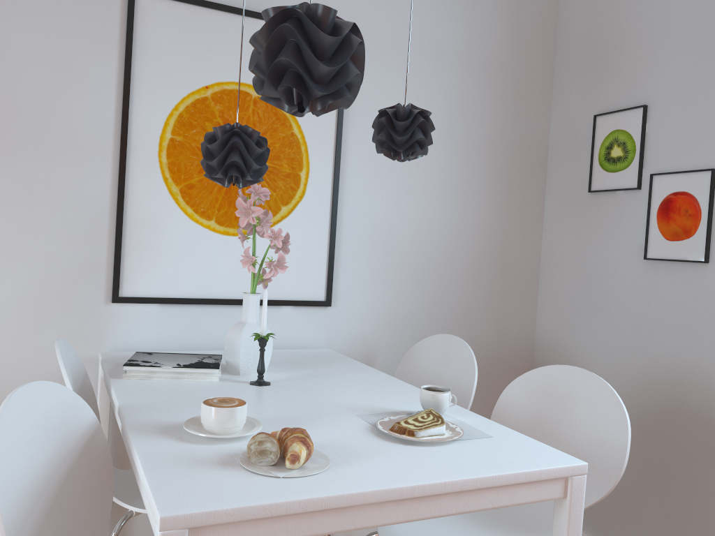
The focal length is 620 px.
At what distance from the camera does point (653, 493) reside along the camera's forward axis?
89.1 inches

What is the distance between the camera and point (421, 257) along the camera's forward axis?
8.44 feet

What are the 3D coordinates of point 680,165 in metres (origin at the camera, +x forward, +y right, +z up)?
(2.23, 1.23, 0.35)

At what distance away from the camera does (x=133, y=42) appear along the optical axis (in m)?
2.05

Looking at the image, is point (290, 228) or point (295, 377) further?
point (290, 228)

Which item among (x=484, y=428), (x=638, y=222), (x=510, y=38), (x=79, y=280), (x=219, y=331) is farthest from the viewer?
(x=510, y=38)

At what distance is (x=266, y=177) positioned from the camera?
7.42 ft

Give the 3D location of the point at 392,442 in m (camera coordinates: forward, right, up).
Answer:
(1.28, 0.11, -0.38)

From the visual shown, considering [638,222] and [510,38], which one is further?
[510,38]

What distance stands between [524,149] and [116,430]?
203 cm

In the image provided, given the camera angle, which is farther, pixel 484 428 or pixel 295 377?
pixel 295 377

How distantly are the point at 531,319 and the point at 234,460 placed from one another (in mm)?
2019

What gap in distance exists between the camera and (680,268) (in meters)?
2.21

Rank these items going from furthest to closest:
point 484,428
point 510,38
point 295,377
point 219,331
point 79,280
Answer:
point 510,38 > point 219,331 > point 79,280 > point 295,377 > point 484,428

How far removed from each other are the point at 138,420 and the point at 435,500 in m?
0.65

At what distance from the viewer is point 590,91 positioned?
262 centimetres

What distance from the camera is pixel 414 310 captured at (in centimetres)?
257

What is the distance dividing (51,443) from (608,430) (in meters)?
1.33

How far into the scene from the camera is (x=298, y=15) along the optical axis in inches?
59.3

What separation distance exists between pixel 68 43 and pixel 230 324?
3.51 ft

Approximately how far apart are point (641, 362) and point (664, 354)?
0.11m

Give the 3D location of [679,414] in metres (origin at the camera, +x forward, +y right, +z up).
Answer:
(2.19, 1.20, -0.54)

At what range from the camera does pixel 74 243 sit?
2.01 m
